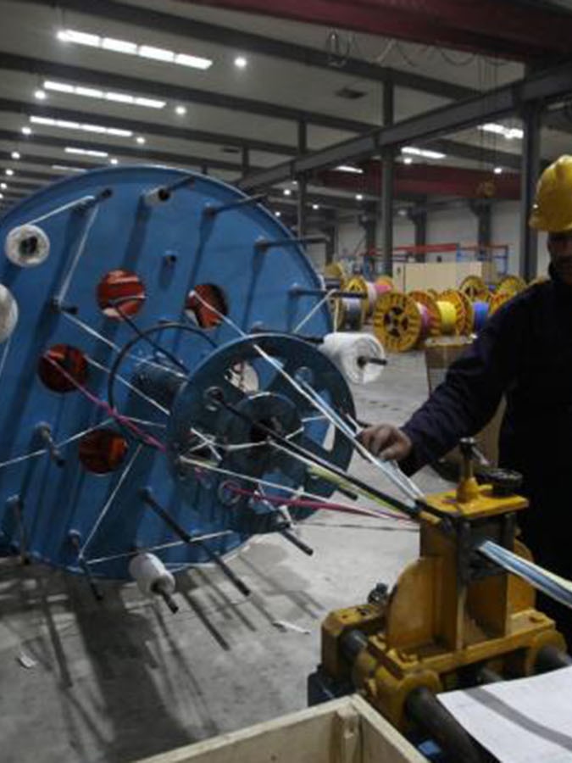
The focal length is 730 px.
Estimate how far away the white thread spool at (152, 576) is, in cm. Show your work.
Opposite edges: (136, 554), (171, 595)
Real size ≈ 14.6 cm
Size in the image = √((171 − 136)² + (595 − 554)²) = 54 px
Depth = focal length × real size / size in the image = 730 × 14.6 / 54 = 197.4 cm
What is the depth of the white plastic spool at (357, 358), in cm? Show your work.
Opposite edges: (318, 349), (385, 349)
Real size ≈ 17.3 cm
Size in the image = 385 − 318 = 67 px
Depth = focal length × real size / size in the image = 730 × 17.3 / 67 = 188.5 cm
